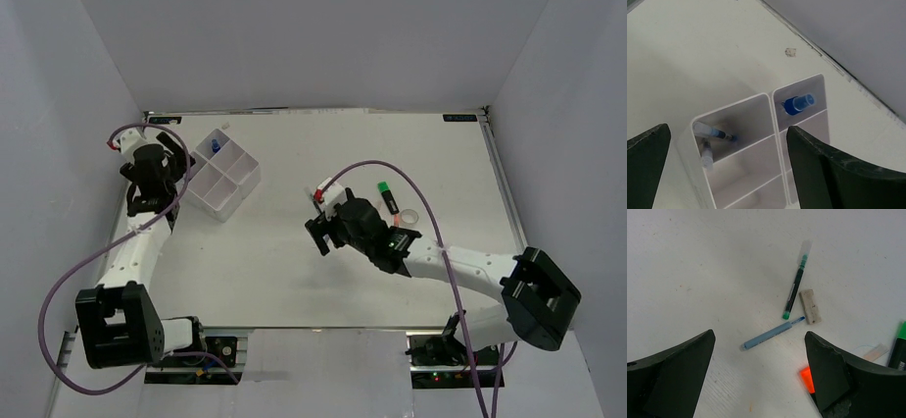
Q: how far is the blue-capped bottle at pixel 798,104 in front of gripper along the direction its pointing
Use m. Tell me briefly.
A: 0.097 m from the fingertips.
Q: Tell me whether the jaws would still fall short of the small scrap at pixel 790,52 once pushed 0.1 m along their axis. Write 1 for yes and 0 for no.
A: 1
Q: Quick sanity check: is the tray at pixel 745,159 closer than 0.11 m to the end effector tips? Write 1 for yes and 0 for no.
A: 0
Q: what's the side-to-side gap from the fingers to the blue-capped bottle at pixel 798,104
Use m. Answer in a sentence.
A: It's 0.085 m to the right.
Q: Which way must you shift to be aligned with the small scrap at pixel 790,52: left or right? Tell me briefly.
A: My answer: right.
